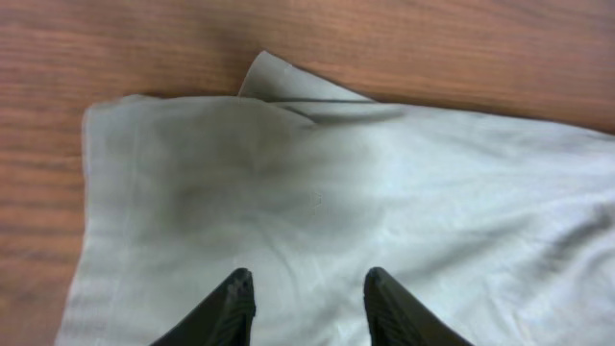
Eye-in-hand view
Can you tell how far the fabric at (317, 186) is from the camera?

The z-distance from the camera to the fabric at (317, 186) is 0.191 m.

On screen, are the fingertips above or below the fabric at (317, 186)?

The fingertips appear below the fabric at (317, 186) in the picture.

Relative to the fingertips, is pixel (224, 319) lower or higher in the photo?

In the photo, pixel (224, 319) appears lower than the fingertips.

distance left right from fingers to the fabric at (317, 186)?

Compared with the fingertips, the fabric at (317, 186) sits off to the side by 0.005 m to the right.

